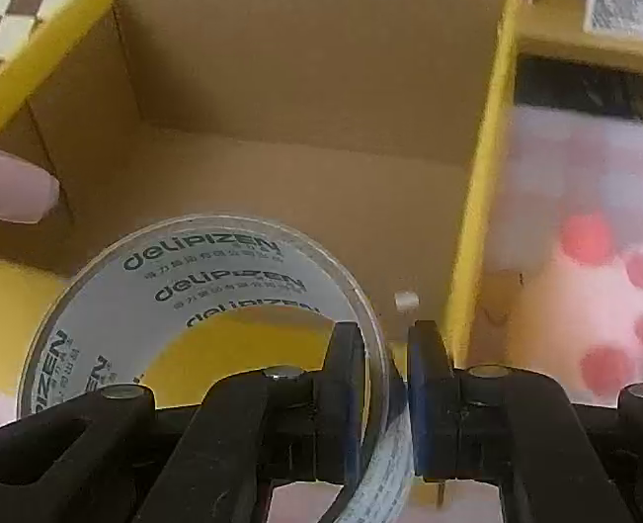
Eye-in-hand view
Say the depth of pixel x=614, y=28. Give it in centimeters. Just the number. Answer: 42.8
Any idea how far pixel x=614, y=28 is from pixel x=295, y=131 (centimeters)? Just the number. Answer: 21.5
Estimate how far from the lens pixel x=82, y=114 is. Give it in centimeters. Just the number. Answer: 40.1
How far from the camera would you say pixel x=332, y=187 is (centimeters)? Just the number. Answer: 42.5
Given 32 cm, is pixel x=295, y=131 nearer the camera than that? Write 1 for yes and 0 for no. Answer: 0
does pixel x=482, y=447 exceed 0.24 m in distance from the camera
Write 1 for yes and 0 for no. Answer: 0
